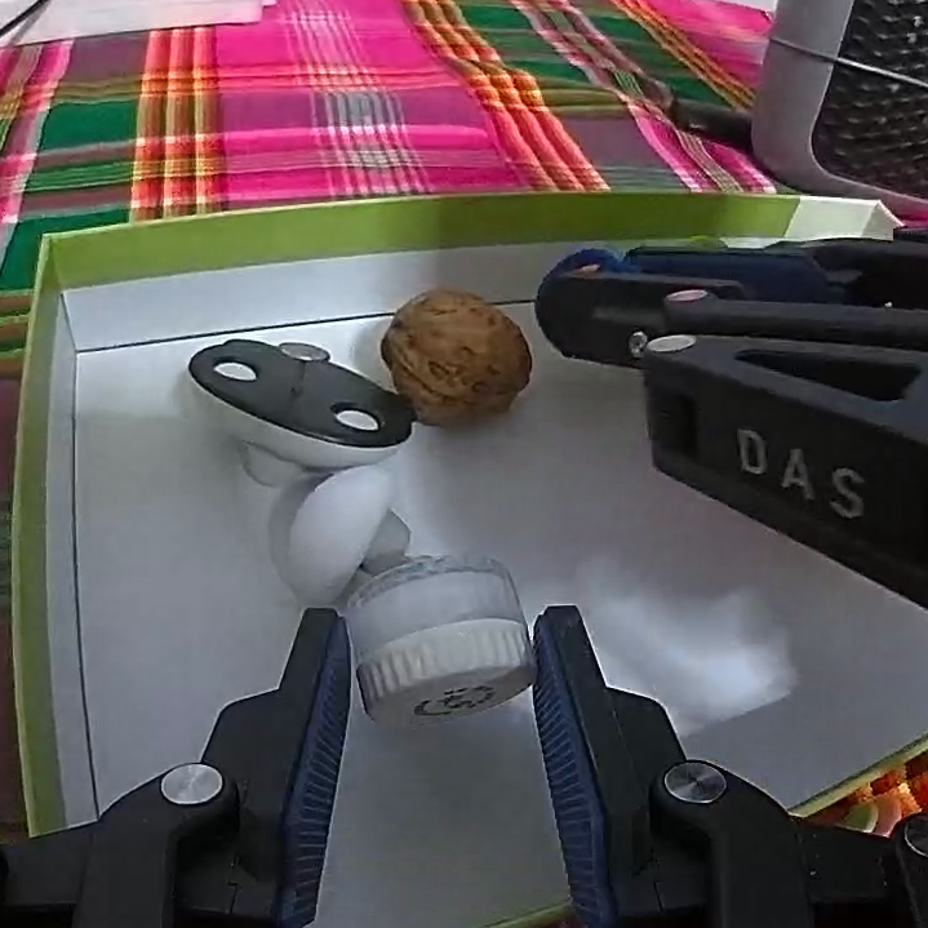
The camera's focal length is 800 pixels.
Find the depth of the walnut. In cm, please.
16.1

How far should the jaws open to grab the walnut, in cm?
2.8

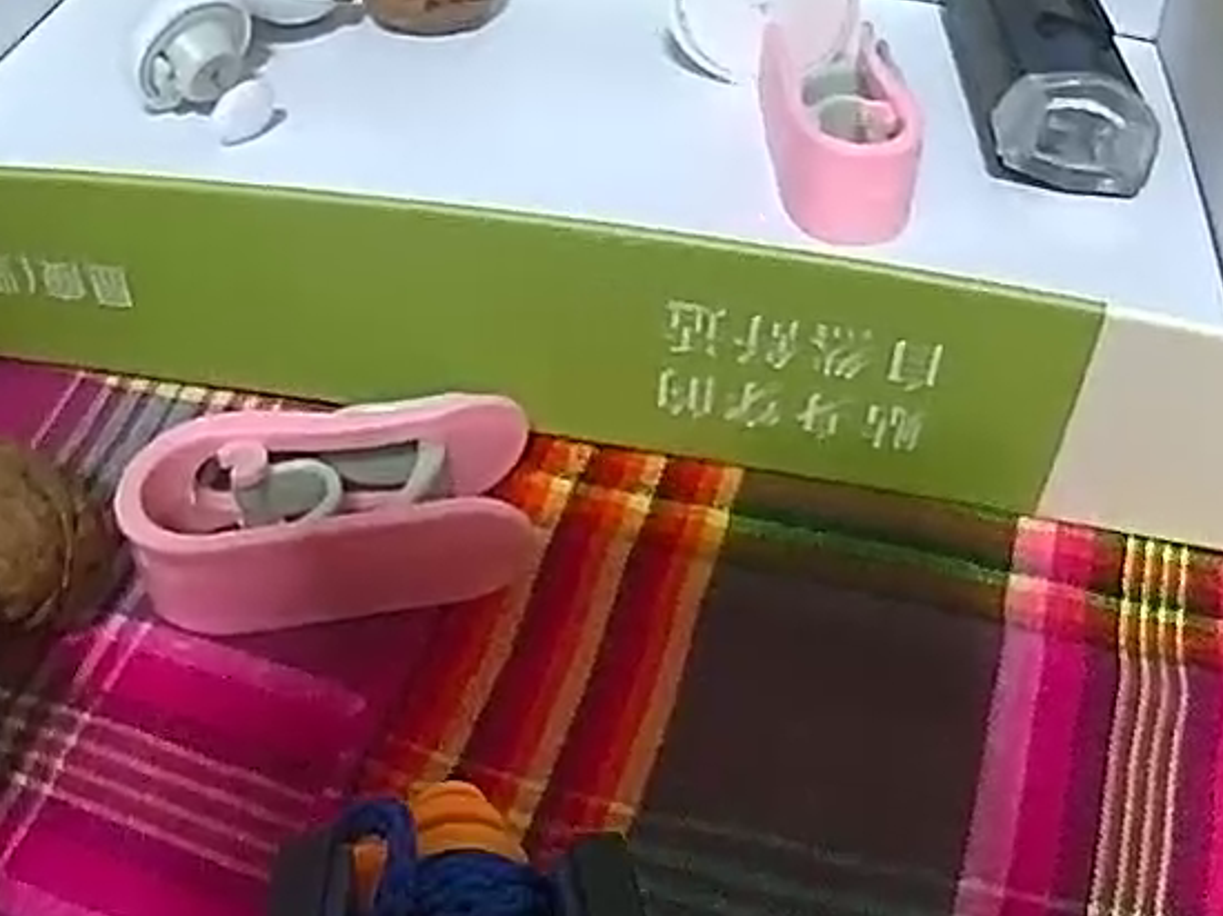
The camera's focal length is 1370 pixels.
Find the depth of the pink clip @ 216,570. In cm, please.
15.4

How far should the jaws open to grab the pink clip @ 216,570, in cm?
2.5

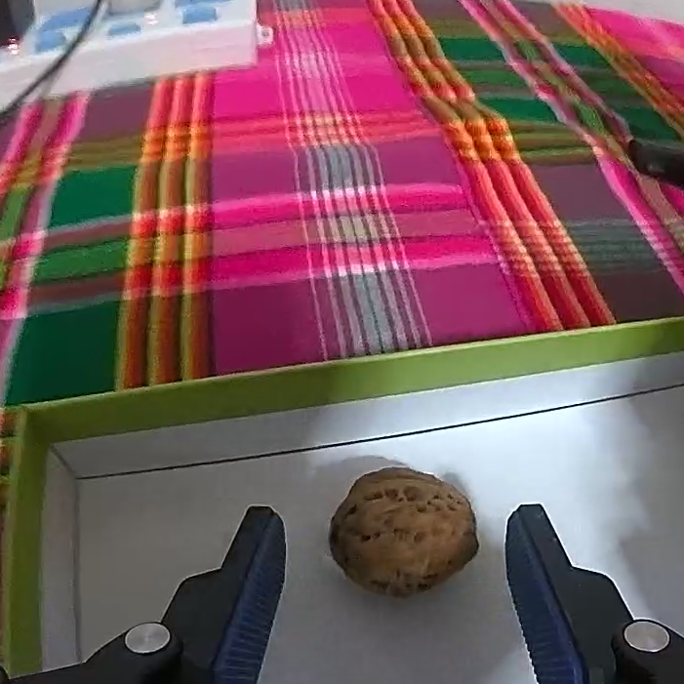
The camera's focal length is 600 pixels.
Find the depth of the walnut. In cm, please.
11.9

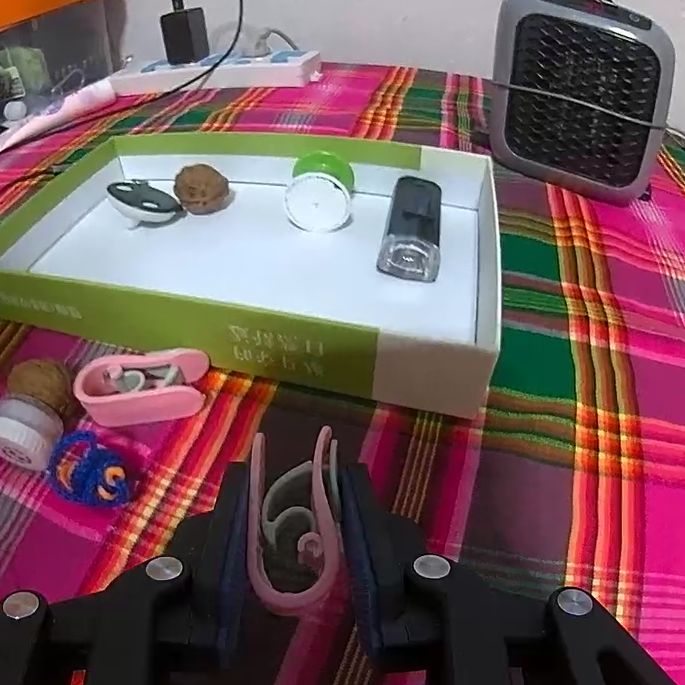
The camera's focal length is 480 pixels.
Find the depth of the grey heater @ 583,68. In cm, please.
20.0

